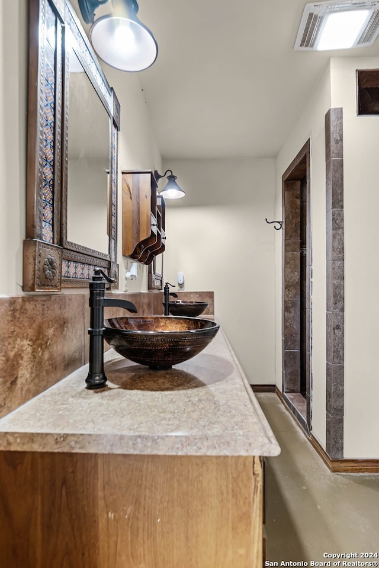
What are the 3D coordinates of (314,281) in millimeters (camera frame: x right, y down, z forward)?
(968, -18, 2281)

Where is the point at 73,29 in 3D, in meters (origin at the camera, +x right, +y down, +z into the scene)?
(-0.38, -0.83, 0.96)

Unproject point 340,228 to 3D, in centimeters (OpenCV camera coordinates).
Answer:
(100, -36, 194)

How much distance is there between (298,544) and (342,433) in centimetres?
76

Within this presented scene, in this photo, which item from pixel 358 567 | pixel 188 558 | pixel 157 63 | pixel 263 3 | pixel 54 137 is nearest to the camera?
pixel 188 558

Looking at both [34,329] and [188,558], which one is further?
[34,329]

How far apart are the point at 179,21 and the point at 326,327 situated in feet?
6.80

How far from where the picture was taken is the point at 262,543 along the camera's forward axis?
56cm

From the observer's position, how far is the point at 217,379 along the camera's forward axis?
850 mm

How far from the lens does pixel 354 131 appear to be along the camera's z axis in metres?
1.96

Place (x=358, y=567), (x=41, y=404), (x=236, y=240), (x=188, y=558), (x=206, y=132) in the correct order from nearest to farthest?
1. (x=188, y=558)
2. (x=41, y=404)
3. (x=358, y=567)
4. (x=206, y=132)
5. (x=236, y=240)

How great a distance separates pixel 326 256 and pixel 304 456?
4.68 ft

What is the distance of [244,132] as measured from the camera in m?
2.94

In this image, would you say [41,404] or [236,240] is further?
[236,240]

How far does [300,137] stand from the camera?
2.64 metres

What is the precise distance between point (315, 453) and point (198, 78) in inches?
112

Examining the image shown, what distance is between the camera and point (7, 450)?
1.82 ft

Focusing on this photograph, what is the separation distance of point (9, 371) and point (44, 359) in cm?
13

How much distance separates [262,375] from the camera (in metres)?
3.42

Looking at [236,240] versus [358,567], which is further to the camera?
[236,240]

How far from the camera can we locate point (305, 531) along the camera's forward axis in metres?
1.47

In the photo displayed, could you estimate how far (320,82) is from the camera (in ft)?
7.10

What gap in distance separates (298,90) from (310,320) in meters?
1.81
